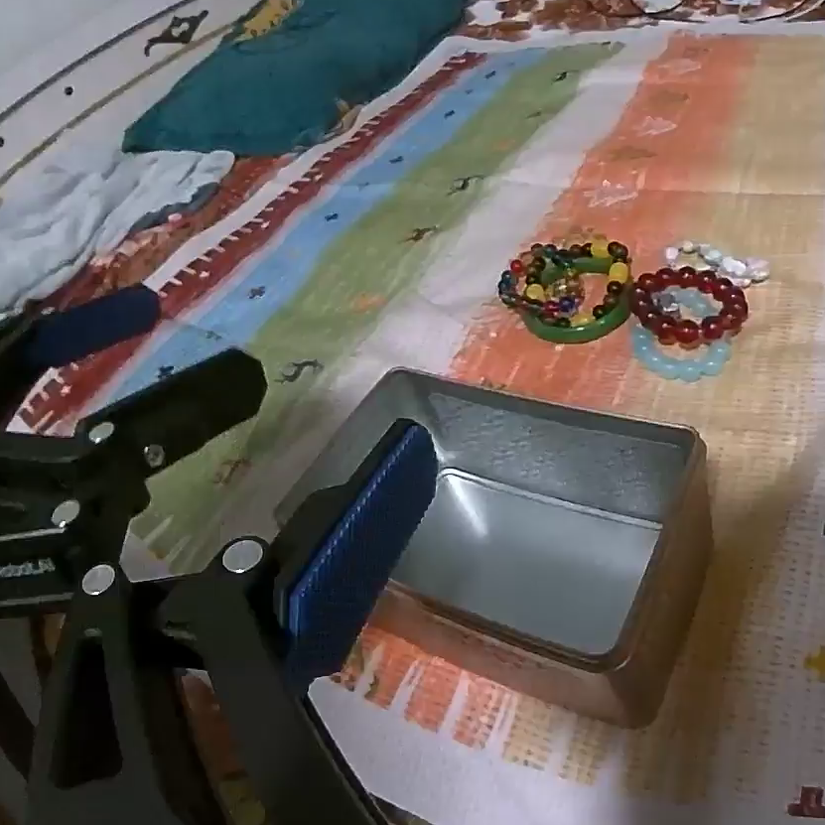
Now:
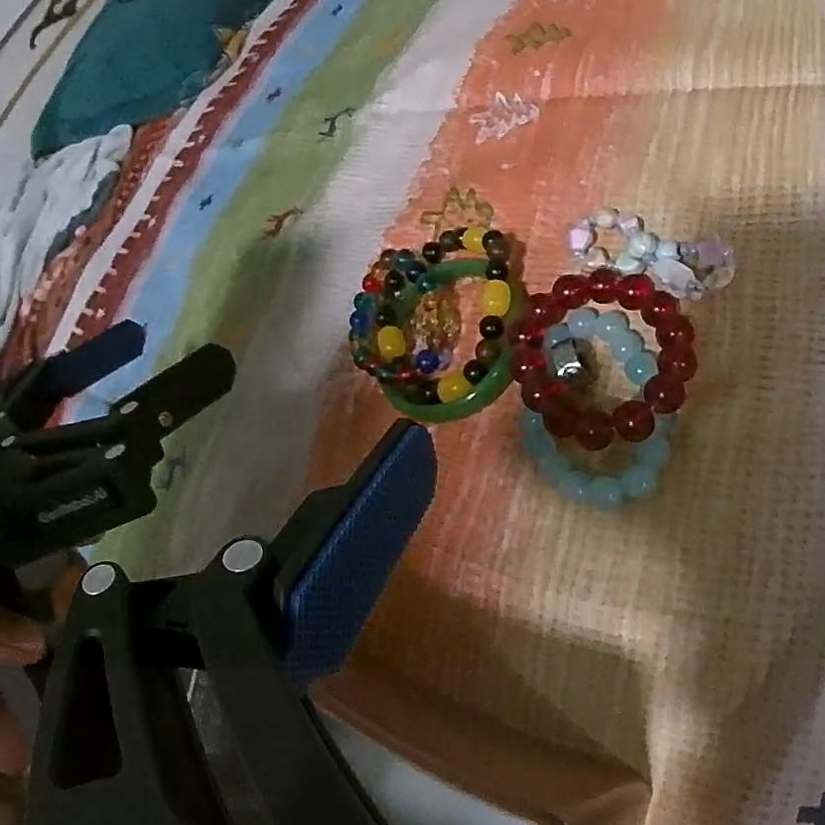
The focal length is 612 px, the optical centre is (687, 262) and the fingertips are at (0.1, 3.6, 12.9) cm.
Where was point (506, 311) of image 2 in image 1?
[626, 280]
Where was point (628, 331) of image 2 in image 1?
[704, 296]
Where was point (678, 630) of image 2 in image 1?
[735, 439]
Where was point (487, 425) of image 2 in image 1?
[601, 346]
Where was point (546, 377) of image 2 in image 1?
[656, 310]
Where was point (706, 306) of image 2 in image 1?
[751, 290]
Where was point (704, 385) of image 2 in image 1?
[750, 326]
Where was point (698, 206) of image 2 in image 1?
[744, 246]
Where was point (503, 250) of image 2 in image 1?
[624, 250]
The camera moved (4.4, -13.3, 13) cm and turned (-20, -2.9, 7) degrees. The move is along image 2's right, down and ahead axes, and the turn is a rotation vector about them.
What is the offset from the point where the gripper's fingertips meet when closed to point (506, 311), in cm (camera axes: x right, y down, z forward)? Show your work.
Same point in image 1: (626, 280)
Lens distortion: small
Without the rotation = (626, 280) rotated by (20, 2.9, -7) degrees = (644, 66)
Parallax in y = 66 - 311 = -245 px
Pixels from centre = 66 - 262 = -196 px
Depth = (focal length * move down - pixels from centre * move ahead) / parallax = (612 * (-13.3) - (-196) * 13) / (-245) = (-8139.6 - (-2548)) / (-245) = -5591.6 / (-245) = 22.8 cm
Right of the camera: about -7.0 cm
Down from the camera: about 1.9 cm
Offset = (right, down, depth) - fingertips = (-7.0, 1.9, 22.8) - (0.1, 3.6, 12.9) = (-7.1, -1.7, 9.9) cm
Between the fingers? no
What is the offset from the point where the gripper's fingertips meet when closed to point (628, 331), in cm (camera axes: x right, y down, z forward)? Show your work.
Same point in image 1: (704, 296)
Lens distortion: small
Without the rotation = (704, 296) rotated by (20, 2.9, -7) degrees = (727, 73)
Parallax in y = 73 - 331 = -258 px
Pixels from centre = 73 - 262 = -189 px
Depth = (focal length * move down - pixels from centre * move ahead) / parallax = (612 * (-13.3) - (-189) * 13) / (-258) = (-8139.6 - (-2457)) / (-258) = -5682.6 / (-258) = 22.0 cm
Right of the camera = (x - centre x) * depth / focal length = (628 - 687) * 22.0 / 612 = -2.1 cm
Down from the camera = (y - centre y) * depth / focal length = (331 - 262) * 22.0 / 612 = 2.5 cm
Offset = (right, down, depth) - fingertips = (-2.1, 2.5, 22.0) - (0.1, 3.6, 12.9) = (-2.2, -1.1, 9.1) cm
Between the fingers? no
